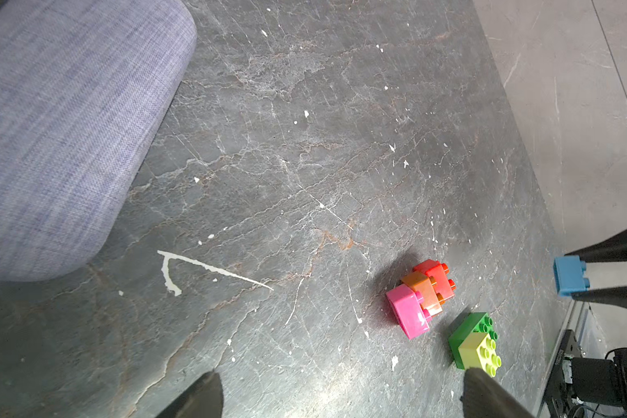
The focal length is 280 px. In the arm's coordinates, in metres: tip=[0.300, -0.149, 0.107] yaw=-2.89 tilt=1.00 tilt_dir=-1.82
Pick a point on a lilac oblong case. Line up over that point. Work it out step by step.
Lilac oblong case: pixel (47, 138)
Spot straight below the gripper: (249, 370)
Gap right in the image ~ -0.103 m
Gap up in the image ~ 0.082 m
Image right, in the arm's axes = (cos(yaw), sin(yaw)) = (cos(-2.89), sin(-2.89)) = (-0.969, -0.249)
Image up, in the arm's axes = (-sin(yaw), cos(yaw)) = (0.249, -0.969)
Move = gap right * image right + gap up * image up = -0.103 * (-0.969, -0.249) + 0.082 * (0.249, -0.969) = (0.120, -0.054) m
New position = tip + move = (0.300, -0.149) + (0.120, -0.054) = (0.420, -0.203) m
Length of the move = sqrt(0.120**2 + (-0.054)**2) = 0.132 m
Lined up to begin with (within 0.02 m)? 0.132 >= 0.02, so no
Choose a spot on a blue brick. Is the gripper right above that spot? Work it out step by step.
Blue brick: pixel (570, 275)
Spot straight below the gripper: (249, 370)
Gap right in the image ~ 0.269 m
Gap up in the image ~ 0.071 m
Image right, in the arm's axes = (cos(yaw), sin(yaw)) = (cos(-2.89), sin(-2.89)) = (-0.969, -0.249)
Image up, in the arm's axes = (-sin(yaw), cos(yaw)) = (0.249, -0.969)
Move = gap right * image right + gap up * image up = 0.269 * (-0.969, -0.249) + 0.071 * (0.249, -0.969) = (-0.243, -0.136) m
New position = tip + move = (0.300, -0.149) + (-0.243, -0.136) = (0.057, -0.285) m
Length of the move = sqrt((-0.243)**2 + (-0.136)**2) = 0.278 m
Lined up (within 0.02 m)? 0.278 >= 0.02, so no
